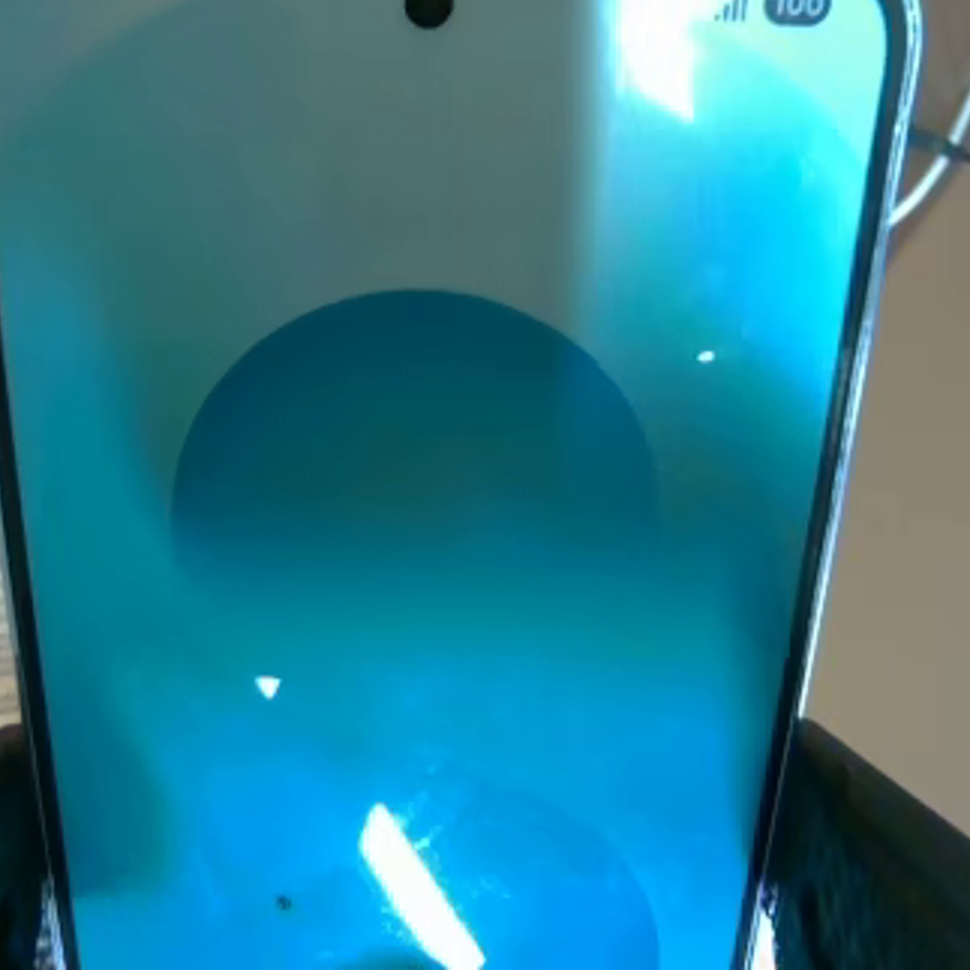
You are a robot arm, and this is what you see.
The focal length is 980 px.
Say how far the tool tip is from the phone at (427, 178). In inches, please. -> 2.3 inches
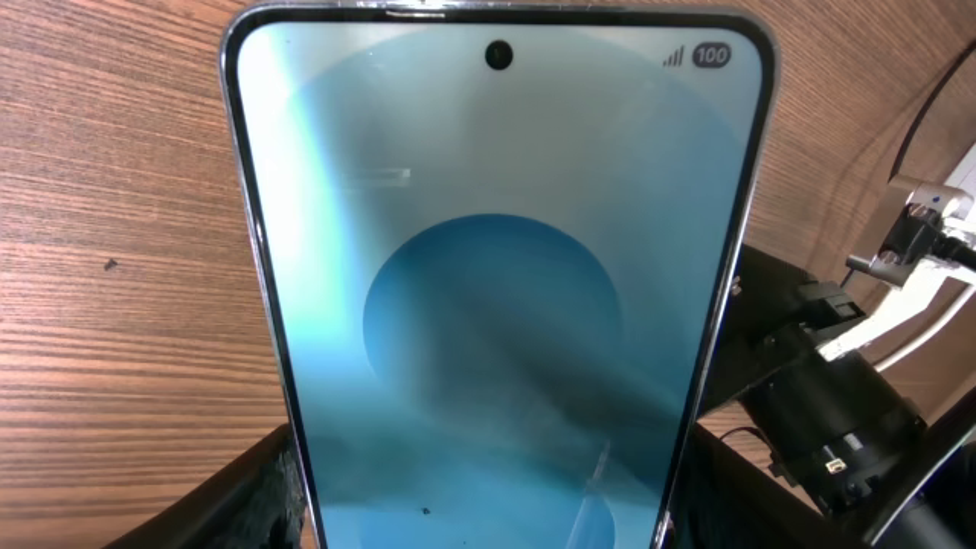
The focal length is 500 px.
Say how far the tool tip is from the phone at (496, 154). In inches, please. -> 2.3 inches
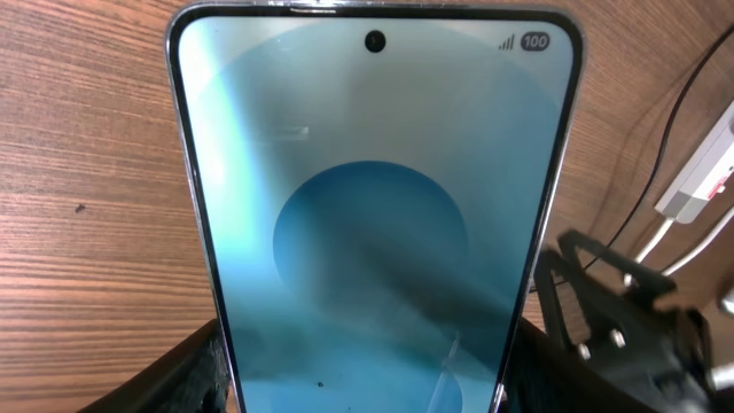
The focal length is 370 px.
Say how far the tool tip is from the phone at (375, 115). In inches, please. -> 2.3 inches
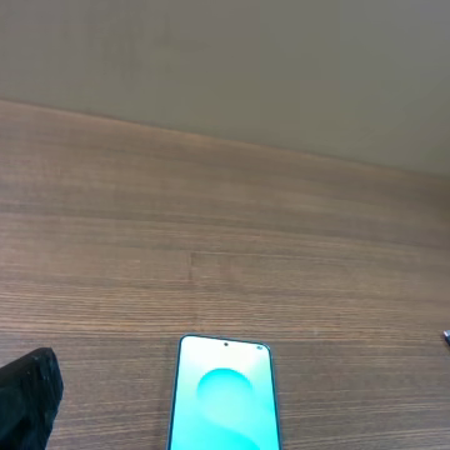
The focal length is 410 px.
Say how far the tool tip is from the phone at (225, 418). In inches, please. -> 7.2 inches
